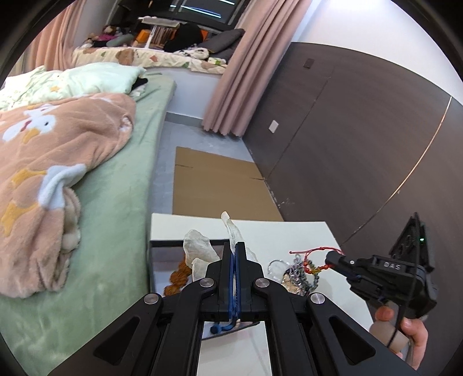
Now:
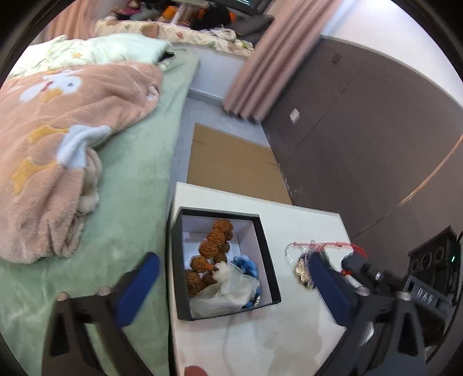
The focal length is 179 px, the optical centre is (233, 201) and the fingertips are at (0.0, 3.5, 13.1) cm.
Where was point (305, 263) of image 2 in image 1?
[290, 278]
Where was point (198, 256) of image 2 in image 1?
[170, 286]
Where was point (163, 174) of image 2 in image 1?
[139, 207]
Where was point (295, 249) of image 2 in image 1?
[278, 266]
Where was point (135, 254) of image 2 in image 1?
[117, 286]
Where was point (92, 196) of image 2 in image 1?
[74, 233]
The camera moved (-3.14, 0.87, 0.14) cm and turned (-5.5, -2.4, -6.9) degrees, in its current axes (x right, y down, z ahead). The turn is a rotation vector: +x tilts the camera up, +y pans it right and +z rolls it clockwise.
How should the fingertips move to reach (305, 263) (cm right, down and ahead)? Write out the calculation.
In image 1: (290, 278)
Lens distortion: too large to triangulate
Depth ≈ 28.9 cm
Right of the camera ≈ 12.9 cm
Down from the camera ≈ 11.1 cm
Offset = (right, down, depth) − fingertips = (12.9, 11.1, 28.9) − (0.0, 3.5, 13.1) = (12.9, 7.6, 15.8) cm
Between the fingers? no
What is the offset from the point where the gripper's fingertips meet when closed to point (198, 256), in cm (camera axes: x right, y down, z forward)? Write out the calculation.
In image 1: (170, 286)
Lens distortion: too large to triangulate
Depth ≈ 16.4 cm
Right of the camera ≈ -3.3 cm
Down from the camera ≈ 5.3 cm
Offset = (right, down, depth) − fingertips = (-3.3, 5.3, 16.4) − (0.0, 3.5, 13.1) = (-3.3, 1.8, 3.3) cm
Between the fingers? no
